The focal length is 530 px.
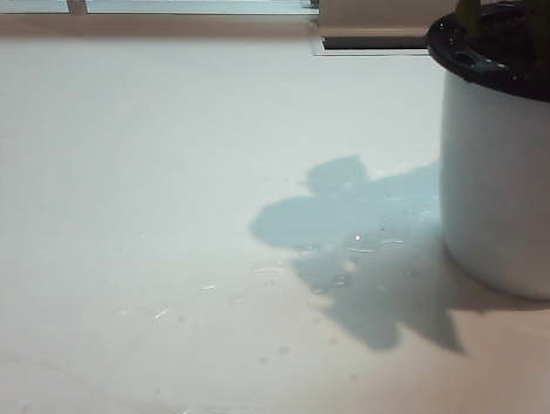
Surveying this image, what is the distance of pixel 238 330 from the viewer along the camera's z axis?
0.28 meters

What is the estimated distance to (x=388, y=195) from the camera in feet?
1.26

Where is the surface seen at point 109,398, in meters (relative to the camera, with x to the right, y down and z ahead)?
(-0.077, 0.089, 0.246)

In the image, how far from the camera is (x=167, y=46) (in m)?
0.65

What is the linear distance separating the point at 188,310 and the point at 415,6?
21.08 inches

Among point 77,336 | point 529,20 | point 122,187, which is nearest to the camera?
point 529,20

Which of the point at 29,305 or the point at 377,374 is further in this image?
the point at 29,305

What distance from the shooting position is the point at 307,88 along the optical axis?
1.788 feet

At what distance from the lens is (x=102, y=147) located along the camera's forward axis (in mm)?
444

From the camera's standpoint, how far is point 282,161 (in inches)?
16.71

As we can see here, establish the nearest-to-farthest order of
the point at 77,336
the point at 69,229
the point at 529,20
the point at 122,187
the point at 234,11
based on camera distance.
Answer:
the point at 529,20
the point at 77,336
the point at 69,229
the point at 122,187
the point at 234,11

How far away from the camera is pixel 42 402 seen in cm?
24.5

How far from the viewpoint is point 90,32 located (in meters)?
0.69

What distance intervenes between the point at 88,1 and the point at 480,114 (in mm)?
686

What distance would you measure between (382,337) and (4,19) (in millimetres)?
696

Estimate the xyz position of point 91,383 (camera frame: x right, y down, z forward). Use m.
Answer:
(-0.087, 0.084, 0.253)

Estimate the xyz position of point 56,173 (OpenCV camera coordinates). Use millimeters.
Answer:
(-165, -25, 411)

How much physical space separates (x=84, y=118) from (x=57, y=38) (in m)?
0.24

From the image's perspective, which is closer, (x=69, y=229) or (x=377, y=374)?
(x=377, y=374)

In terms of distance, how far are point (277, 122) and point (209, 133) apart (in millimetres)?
63

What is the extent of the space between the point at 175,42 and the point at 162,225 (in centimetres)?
36.8

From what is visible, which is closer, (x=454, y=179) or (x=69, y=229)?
(x=454, y=179)

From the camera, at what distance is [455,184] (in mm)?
282
